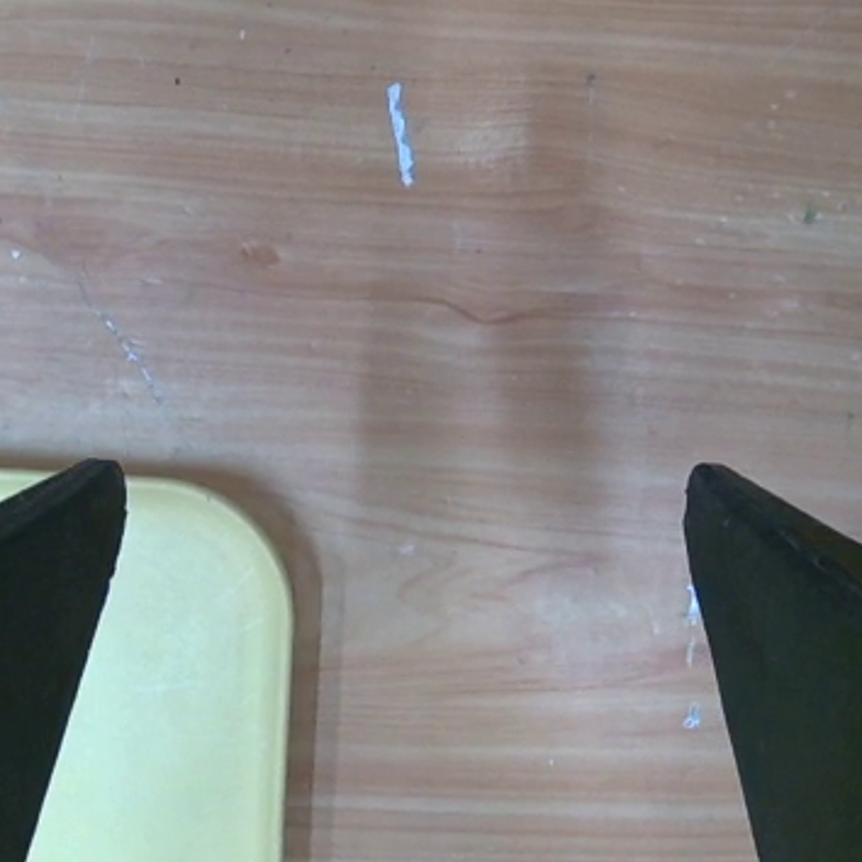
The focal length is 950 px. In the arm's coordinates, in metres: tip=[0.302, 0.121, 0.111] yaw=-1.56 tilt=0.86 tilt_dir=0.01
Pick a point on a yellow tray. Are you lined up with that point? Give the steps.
Yellow tray: pixel (152, 858)
Where the gripper would land if lowered vertically: (414, 438)
Offset right in the picture ≈ -0.068 m
Offset up in the picture ≈ -0.111 m
Picture right, in the arm's axes = (cos(yaw), sin(yaw)) = (cos(-1.56), sin(-1.56)) = (0.011, -1.000)
Picture up, in the arm's axes = (-sin(yaw), cos(yaw)) = (1.000, 0.011)
Move = offset right × picture right + offset up × picture up = -0.068 × (0.011, -1.000) + (-0.111) × (1.000, 0.011) = (-0.112, 0.067) m
New position = tip + move = (0.302, 0.121) + (-0.112, 0.067) = (0.190, 0.188) m
Length of the move = √((-0.112)² + 0.067²) = 0.131 m
Lined up (within 0.02 m)? 0.131 ≥ 0.02, so no
